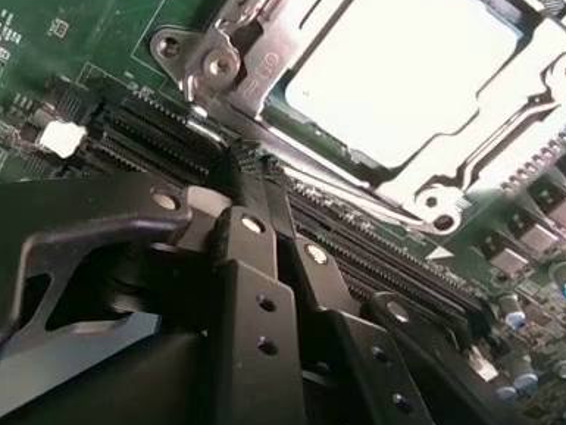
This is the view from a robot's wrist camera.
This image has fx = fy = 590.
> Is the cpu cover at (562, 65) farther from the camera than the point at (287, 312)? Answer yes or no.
Yes
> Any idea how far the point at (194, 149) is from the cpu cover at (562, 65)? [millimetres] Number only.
92
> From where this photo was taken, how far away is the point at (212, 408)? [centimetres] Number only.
6.8
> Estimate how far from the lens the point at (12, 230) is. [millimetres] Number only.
79
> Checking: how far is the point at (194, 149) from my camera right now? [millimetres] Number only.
159
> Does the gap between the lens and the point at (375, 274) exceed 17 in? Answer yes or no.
No
